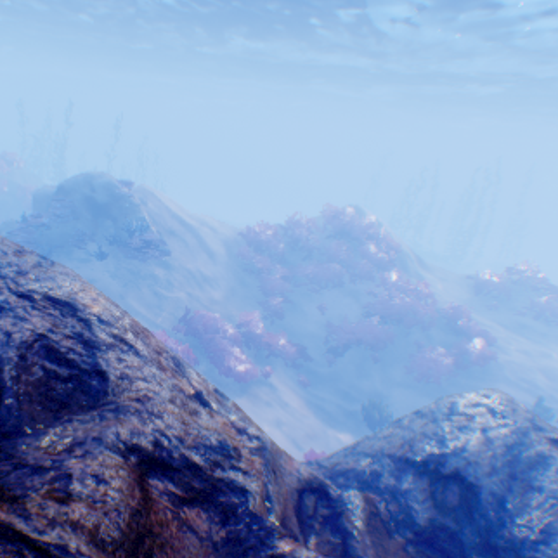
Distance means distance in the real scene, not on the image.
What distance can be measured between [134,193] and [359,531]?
16.8 m

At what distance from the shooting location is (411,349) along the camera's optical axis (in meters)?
19.6

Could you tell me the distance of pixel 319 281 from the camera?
21.3 m

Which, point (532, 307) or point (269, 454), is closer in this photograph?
point (269, 454)

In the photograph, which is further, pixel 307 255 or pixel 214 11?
pixel 214 11

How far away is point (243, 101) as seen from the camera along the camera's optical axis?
70852 mm

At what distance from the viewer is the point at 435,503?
6.06 m

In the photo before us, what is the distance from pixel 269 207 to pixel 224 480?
74094 mm

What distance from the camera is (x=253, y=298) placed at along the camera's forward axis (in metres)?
19.7

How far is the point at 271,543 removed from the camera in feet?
10.4

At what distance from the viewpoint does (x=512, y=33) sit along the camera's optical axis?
1057 inches

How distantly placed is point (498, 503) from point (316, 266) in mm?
15316

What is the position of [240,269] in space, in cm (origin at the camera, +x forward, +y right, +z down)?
(2029, -155, -32)

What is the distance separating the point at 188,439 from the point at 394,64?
3688 centimetres

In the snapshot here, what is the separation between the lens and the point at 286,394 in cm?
1650

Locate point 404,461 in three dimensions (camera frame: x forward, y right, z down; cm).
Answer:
(638, 130, 201)

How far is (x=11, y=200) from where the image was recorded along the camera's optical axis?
88.6ft

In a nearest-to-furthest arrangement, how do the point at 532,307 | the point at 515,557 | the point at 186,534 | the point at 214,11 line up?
the point at 186,534
the point at 515,557
the point at 532,307
the point at 214,11

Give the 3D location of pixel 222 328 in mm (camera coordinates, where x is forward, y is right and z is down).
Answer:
(16514, -1774, 1497)

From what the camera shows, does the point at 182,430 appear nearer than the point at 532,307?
Yes

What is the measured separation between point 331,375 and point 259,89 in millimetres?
44003

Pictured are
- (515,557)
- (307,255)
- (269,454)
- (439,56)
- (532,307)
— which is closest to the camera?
(269,454)

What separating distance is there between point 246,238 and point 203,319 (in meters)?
5.76
